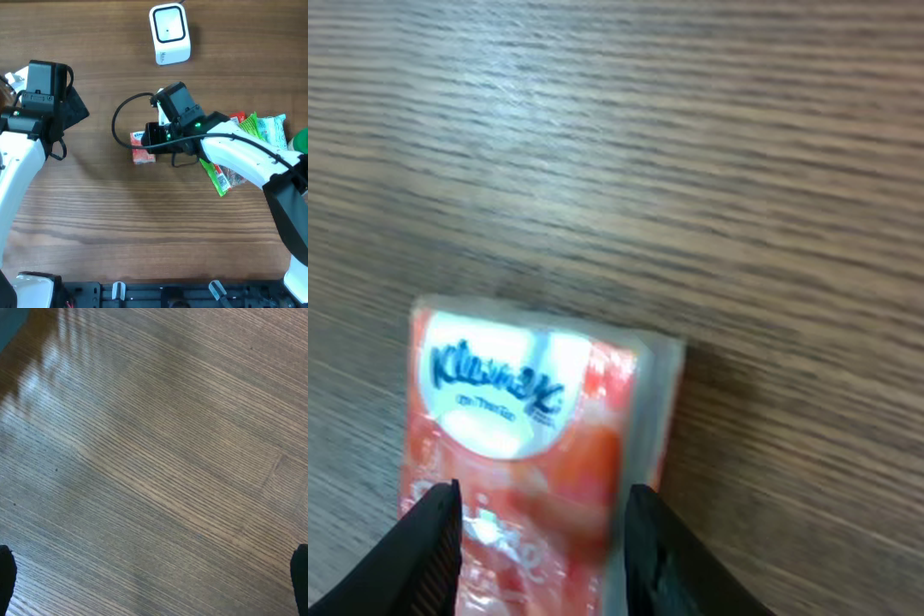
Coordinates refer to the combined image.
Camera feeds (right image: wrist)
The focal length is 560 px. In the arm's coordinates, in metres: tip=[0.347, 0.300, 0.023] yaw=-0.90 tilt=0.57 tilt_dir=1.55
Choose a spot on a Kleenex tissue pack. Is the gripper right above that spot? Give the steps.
Kleenex tissue pack: pixel (534, 403)
Spot straight below the gripper: (552, 500)
Gap right in the image ≈ -0.004 m
Gap up in the image ≈ 0.017 m
Image right, in the arm's axes = (cos(yaw), sin(yaw)) = (cos(-0.90), sin(-0.90)) = (0.622, -0.783)
Image up, in the arm's axes = (-sin(yaw), cos(yaw)) = (0.783, 0.622)
Move = gap right × image right + gap up × image up = -0.004 × (0.622, -0.783) + 0.017 × (0.783, 0.622) = (0.011, 0.014) m
Goal = tip + move = (0.347, 0.300) + (0.011, 0.014) = (0.358, 0.314) m
Length of the move = √(0.011² + 0.014²) = 0.018 m
Lined up (within 0.02 m)? 0.018 < 0.02, so yes
